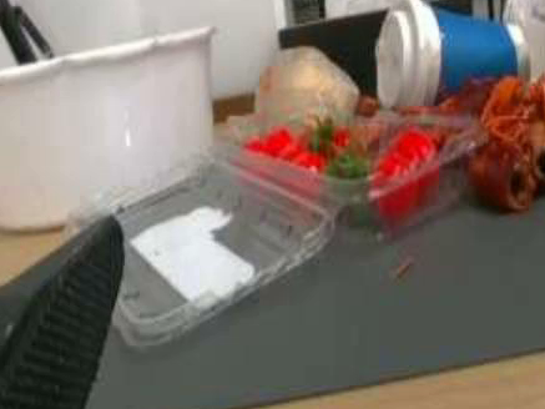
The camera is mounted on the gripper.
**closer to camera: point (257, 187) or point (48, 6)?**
point (257, 187)

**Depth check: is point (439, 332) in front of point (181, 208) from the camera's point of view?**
Yes

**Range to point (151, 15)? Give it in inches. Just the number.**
32

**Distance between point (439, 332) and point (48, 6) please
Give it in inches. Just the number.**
29

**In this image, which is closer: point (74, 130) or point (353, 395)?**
point (353, 395)

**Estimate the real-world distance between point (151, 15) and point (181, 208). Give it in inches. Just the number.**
17

